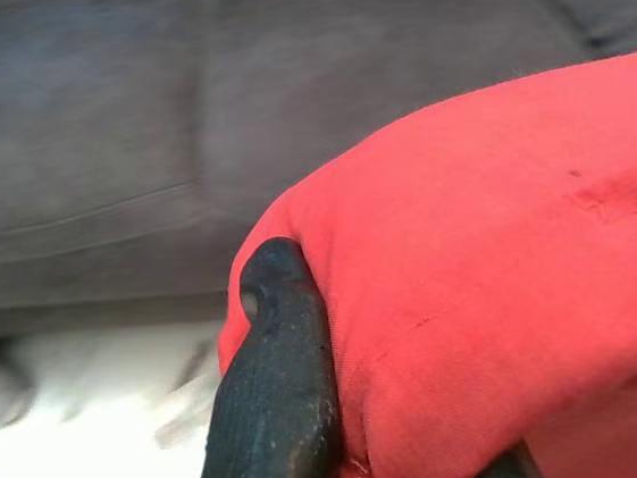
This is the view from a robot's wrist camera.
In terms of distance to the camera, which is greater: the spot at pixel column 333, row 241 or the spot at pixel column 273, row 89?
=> the spot at pixel column 273, row 89
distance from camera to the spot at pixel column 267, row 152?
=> 50.7 cm
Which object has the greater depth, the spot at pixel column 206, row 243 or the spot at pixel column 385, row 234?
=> the spot at pixel column 206, row 243
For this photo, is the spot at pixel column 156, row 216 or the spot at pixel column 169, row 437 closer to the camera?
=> the spot at pixel column 156, row 216
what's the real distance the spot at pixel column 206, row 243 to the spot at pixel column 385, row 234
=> 48.5 cm
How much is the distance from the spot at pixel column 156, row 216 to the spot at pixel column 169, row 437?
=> 40.6 cm
